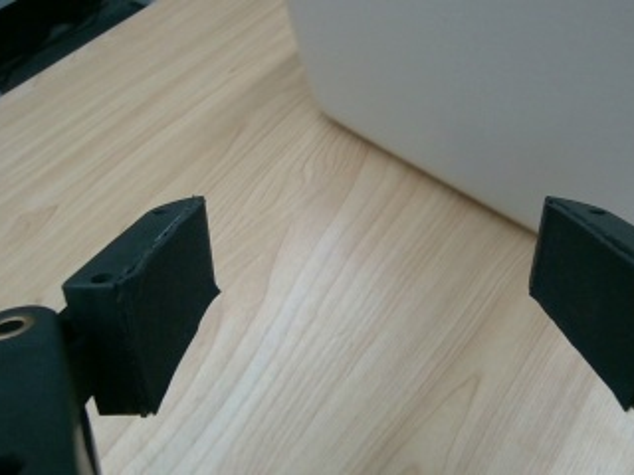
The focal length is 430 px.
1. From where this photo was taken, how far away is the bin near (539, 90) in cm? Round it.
approximately 17 cm
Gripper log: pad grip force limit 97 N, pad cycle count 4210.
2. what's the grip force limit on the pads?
97 N
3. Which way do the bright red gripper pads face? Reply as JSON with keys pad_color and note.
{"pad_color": "black", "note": "The gripper pads are black, not bright red; they face each other across the gap."}
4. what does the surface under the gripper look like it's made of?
It looks like light wood or a wood-grain laminate.
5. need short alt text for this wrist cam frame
Open black gripper jaws over a light wood-grain surface, with a plain pale object at the upper right.
